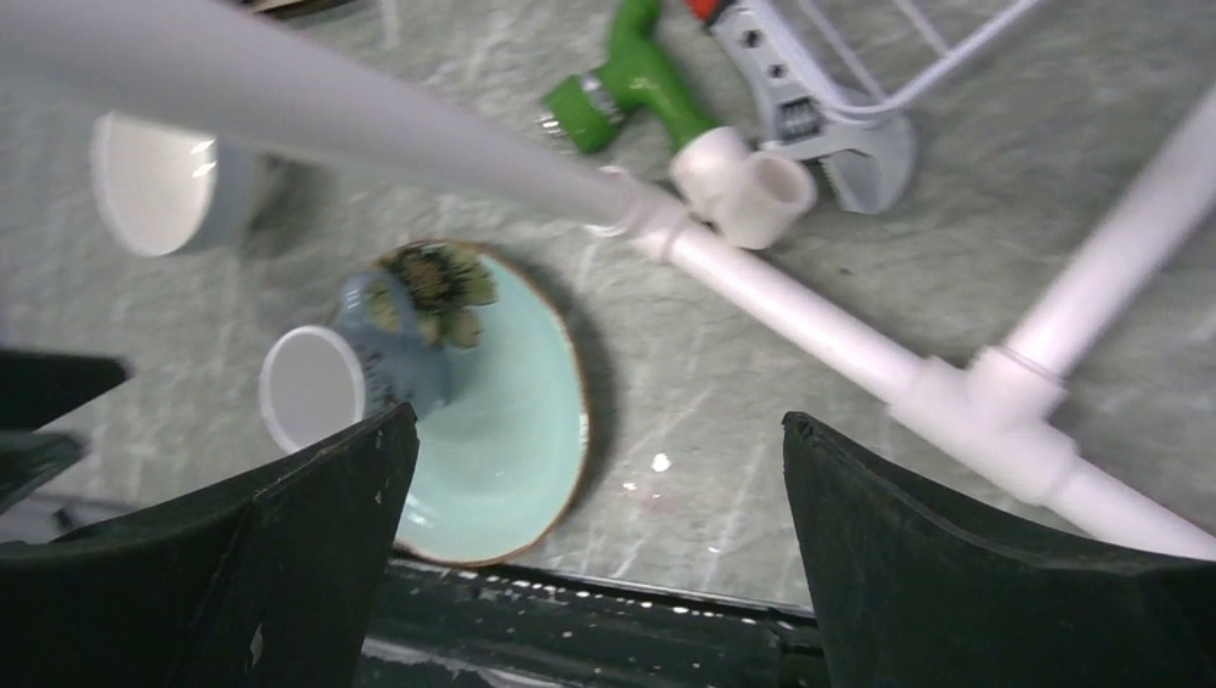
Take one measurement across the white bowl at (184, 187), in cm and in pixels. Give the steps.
Physical size ~ 11.9 cm
Edges: (92, 175), (255, 214)
Size in the image = sqrt((255 - 92)**2 + (214 - 175)**2) = 168 px
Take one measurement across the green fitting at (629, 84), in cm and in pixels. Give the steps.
Physical size ~ 6.8 cm
Edges: (550, 123), (673, 64)
Size in the image = sqrt((673 - 550)**2 + (123 - 64)**2) = 136 px
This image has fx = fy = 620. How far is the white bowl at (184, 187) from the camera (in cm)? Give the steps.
Distance = focal length * physical size / size in the image = 620 * 11.9 / 168 = 43.9 cm
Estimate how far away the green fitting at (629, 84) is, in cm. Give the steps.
Distance = focal length * physical size / size in the image = 620 * 6.8 / 136 = 31.0 cm
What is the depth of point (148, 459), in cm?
53.5
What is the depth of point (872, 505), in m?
0.092
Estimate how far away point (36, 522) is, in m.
0.602
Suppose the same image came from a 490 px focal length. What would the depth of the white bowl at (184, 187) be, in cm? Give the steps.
Distance = focal length * physical size / size in the image = 490 * 11.9 / 168 = 34.7 cm
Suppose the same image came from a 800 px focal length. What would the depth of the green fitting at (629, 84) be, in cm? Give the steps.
Distance = focal length * physical size / size in the image = 800 * 6.8 / 136 = 40.0 cm
